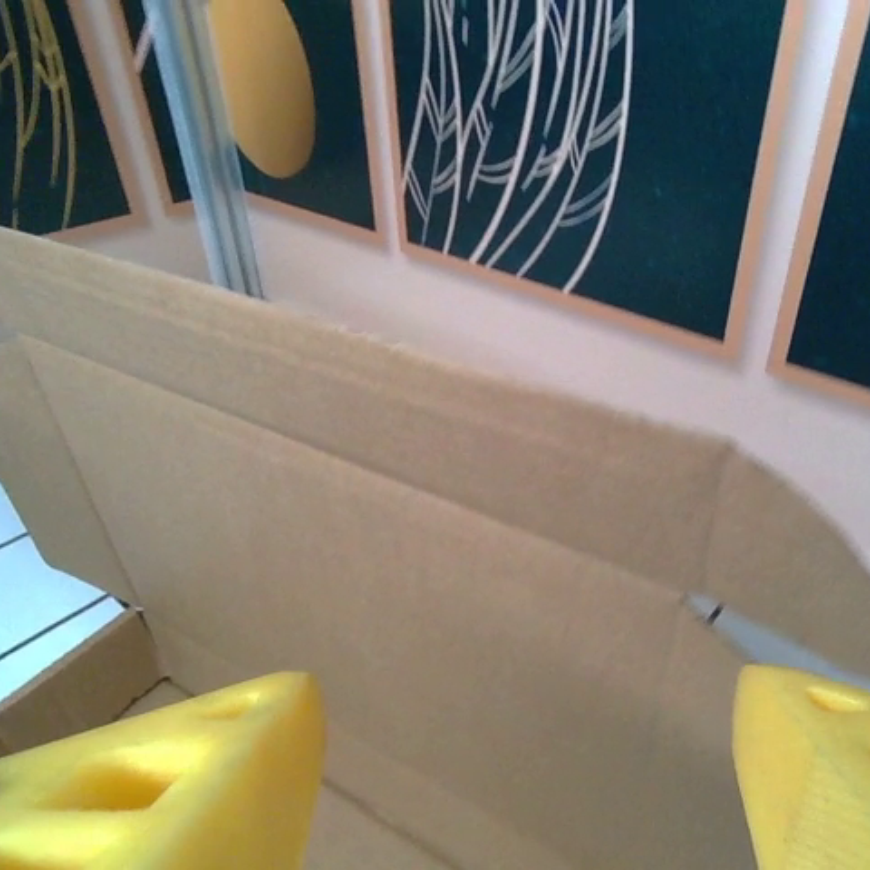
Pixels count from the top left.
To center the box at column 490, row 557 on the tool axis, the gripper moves 8 millimeters to the left and 39 millimeters down.
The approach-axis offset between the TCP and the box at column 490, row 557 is 87 millimeters.
